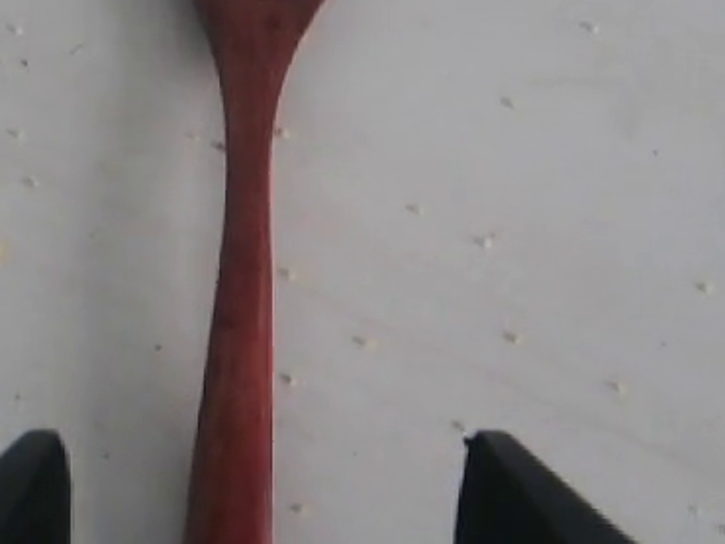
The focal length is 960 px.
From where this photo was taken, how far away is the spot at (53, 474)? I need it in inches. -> 4.0 in
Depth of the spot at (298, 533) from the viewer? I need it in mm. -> 183 mm
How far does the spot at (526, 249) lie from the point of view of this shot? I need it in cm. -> 21.3 cm
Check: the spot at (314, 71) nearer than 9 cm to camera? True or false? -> false
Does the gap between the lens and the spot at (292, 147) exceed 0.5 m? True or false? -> false
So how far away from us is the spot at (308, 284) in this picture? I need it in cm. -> 19.6 cm
